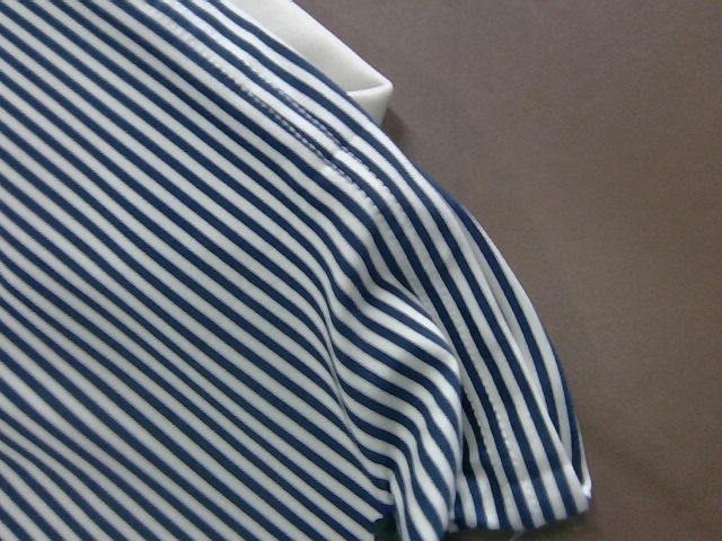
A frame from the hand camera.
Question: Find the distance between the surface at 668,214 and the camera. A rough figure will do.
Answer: 17 centimeters

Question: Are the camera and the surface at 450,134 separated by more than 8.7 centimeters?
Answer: yes

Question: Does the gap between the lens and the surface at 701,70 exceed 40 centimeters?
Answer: no

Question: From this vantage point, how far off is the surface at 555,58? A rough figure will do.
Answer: 18 centimeters

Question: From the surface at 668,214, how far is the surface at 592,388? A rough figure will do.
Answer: 6 centimeters

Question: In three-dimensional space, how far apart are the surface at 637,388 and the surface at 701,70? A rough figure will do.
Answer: 11 centimeters

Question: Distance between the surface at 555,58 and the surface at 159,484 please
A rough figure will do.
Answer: 19 centimeters

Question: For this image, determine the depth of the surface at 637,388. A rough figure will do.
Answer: 16 centimeters

